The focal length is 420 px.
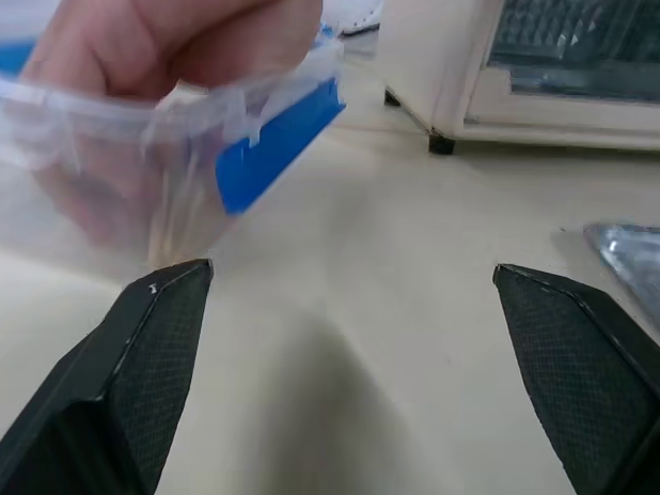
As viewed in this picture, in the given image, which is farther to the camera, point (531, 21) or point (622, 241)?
point (531, 21)

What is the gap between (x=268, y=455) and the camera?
0.335 feet

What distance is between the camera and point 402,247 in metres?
0.19

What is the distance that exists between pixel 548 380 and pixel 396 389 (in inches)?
1.97

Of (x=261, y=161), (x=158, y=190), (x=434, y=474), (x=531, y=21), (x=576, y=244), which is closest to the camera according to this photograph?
(x=434, y=474)

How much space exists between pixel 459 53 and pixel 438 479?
0.23 m

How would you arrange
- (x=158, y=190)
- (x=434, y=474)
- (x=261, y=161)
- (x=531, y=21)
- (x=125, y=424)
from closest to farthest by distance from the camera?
(x=125, y=424)
(x=434, y=474)
(x=158, y=190)
(x=261, y=161)
(x=531, y=21)

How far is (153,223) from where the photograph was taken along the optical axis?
5.51 inches

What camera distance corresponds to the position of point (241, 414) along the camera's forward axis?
0.11m

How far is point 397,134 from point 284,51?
19.5 centimetres

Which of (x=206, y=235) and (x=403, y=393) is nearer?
(x=403, y=393)

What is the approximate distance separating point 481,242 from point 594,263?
50 mm

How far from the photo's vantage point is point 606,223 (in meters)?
0.22

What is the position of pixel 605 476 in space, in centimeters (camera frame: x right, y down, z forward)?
(4.3, 3.6, 6.4)

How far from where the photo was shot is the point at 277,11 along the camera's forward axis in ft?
0.42

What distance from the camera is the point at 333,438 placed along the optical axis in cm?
10.8

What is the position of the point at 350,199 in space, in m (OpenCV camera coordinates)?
(0.011, -0.026, 0.225)

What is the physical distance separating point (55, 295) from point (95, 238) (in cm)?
2.4

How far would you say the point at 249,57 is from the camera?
5.29 inches

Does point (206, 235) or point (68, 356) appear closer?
point (68, 356)

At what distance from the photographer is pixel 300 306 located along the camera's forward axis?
0.493 ft

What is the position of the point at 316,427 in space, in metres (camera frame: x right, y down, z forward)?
(-0.004, 0.048, 0.111)
